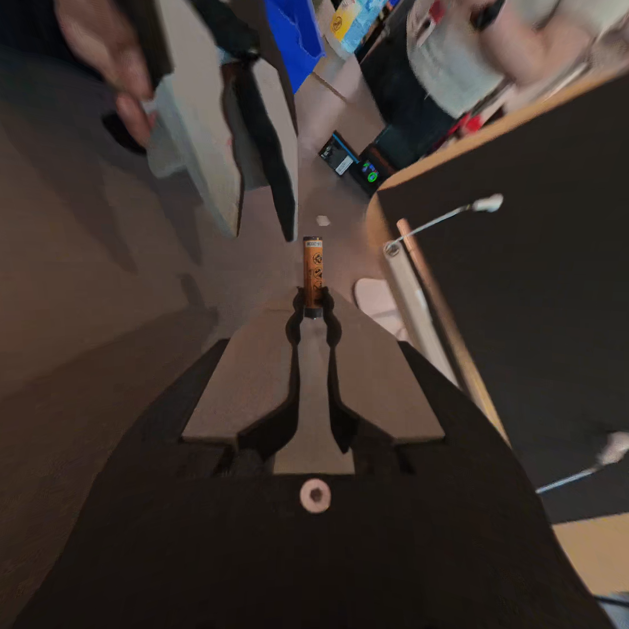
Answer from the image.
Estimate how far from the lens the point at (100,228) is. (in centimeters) 17.4 cm.
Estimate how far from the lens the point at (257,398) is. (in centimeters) 7.3 cm.
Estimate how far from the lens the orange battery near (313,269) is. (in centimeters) 13.6 cm.
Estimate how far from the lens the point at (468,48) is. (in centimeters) 71.0 cm.
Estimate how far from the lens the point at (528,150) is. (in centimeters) 21.6 cm.
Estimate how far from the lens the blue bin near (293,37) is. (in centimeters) 26.7 cm.
